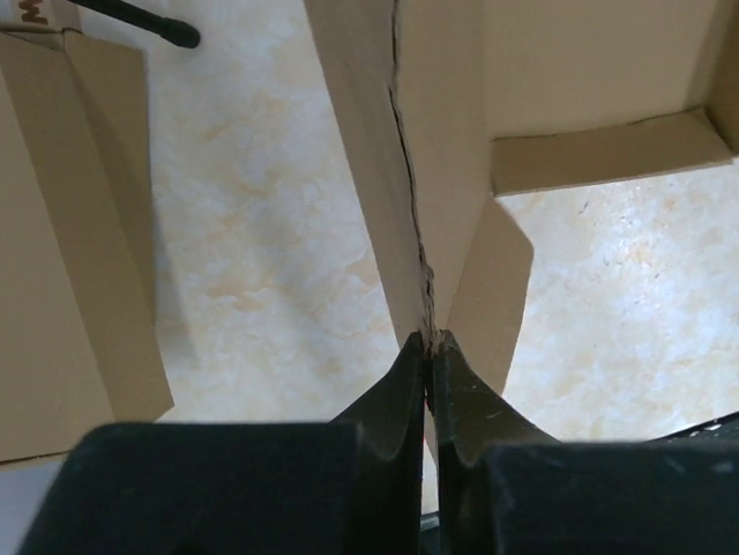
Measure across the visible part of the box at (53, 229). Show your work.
True size ≈ 27.9 cm
Endpoints: (53, 31), (53, 454)
Size in the image = 454 − 31 = 423 px
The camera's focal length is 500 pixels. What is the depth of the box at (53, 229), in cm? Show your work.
Distance from the camera = focal length × true size / size in the image = 500 × 27.9 / 423 = 33.0 cm
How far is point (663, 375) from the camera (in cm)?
45.1
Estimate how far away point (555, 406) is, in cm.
45.7
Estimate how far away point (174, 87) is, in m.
0.40
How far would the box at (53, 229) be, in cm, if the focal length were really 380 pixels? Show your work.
Distance from the camera = focal length × true size / size in the image = 380 × 27.9 / 423 = 25.1 cm
